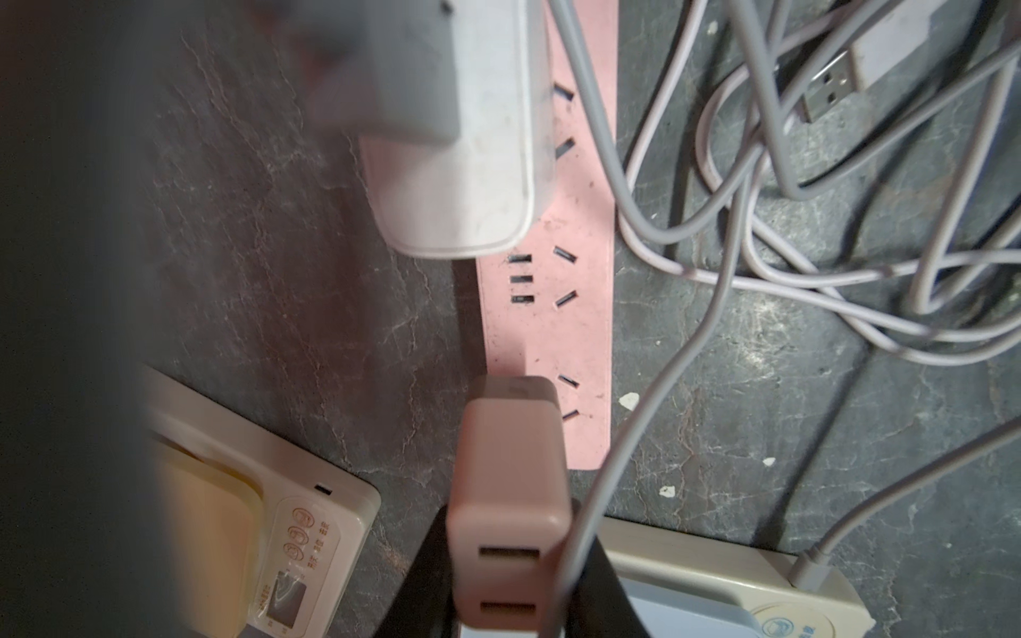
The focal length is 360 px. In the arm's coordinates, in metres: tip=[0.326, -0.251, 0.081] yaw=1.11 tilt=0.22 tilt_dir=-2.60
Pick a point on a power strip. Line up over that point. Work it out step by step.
Power strip: pixel (585, 331)
Where the gripper would land: (506, 519)
Gap right in the picture ≈ 0.018 m
Gap up in the picture ≈ 0.035 m
Picture right, in the arm's axes = (cos(yaw), sin(yaw)) = (cos(1.11), sin(1.11)) = (0.445, 0.896)
Picture up, in the arm's axes = (-sin(yaw), cos(yaw)) = (-0.896, 0.445)
Move = gap right × picture right + gap up × picture up = 0.018 × (0.445, 0.896) + 0.035 × (-0.896, 0.445) = (-0.023, 0.032) m
Goal = tip + move = (0.326, -0.251) + (-0.023, 0.032) = (0.303, -0.219) m
Distance to move = √((-0.023)² + 0.032²) = 0.039 m
Lined up before the move (within 0.02 m)? 0.039 ≥ 0.02, so no
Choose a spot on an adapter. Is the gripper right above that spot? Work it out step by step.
Adapter: pixel (508, 459)
Where the gripper would land: (506, 519)
Gap right in the picture ≈ 0.002 m
Gap up in the picture ≈ 0.025 m
Picture right, in the arm's axes = (cos(yaw), sin(yaw)) = (cos(1.11), sin(1.11)) = (0.445, 0.896)
Picture up, in the arm's axes = (-sin(yaw), cos(yaw)) = (-0.896, 0.445)
Move = gap right × picture right + gap up × picture up = 0.002 × (0.445, 0.896) + 0.025 × (-0.896, 0.445) = (-0.022, 0.013) m
Goal = tip + move = (0.326, -0.251) + (-0.022, 0.013) = (0.304, -0.238) m
Distance to move = √((-0.022)² + 0.013²) = 0.026 m
Lined up (within 0.02 m)? 0.026 ≥ 0.02, so no
